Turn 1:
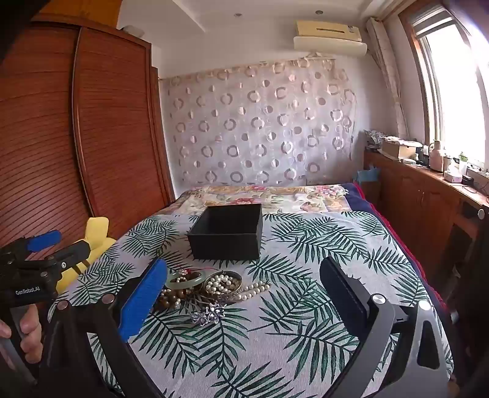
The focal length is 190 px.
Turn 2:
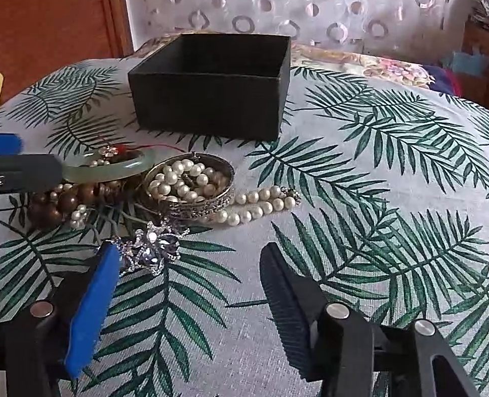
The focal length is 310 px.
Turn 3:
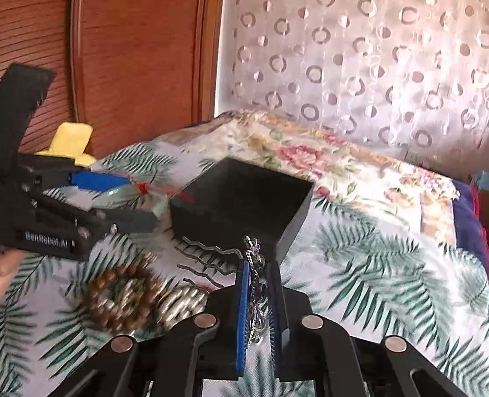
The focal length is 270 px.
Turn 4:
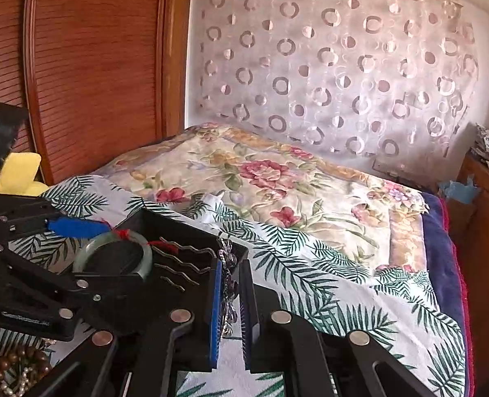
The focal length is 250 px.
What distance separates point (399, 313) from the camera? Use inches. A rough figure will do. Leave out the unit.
9
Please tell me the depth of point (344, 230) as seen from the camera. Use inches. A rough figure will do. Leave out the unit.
31
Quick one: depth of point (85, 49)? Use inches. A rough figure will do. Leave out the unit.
28
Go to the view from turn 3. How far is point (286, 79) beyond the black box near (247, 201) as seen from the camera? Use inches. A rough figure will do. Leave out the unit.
65
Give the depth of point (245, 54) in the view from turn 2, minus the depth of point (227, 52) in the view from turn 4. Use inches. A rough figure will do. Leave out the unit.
-61
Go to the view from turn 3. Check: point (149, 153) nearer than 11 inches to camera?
nope
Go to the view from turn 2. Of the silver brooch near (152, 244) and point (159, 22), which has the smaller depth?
silver brooch near (152, 244)
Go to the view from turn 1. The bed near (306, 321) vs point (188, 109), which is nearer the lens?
bed near (306, 321)
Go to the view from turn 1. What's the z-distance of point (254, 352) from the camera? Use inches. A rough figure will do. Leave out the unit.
7
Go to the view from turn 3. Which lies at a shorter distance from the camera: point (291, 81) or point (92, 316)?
point (92, 316)
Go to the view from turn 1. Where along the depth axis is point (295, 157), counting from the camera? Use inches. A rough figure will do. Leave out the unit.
81
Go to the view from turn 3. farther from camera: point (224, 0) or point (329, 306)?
point (224, 0)
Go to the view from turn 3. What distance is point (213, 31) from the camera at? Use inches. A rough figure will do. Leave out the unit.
77
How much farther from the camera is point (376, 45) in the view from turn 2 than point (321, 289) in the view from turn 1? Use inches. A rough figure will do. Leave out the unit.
60
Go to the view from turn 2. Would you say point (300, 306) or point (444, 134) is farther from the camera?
point (444, 134)
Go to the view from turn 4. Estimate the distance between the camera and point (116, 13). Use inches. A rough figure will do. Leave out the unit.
29
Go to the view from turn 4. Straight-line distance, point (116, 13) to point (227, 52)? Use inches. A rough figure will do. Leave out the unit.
49
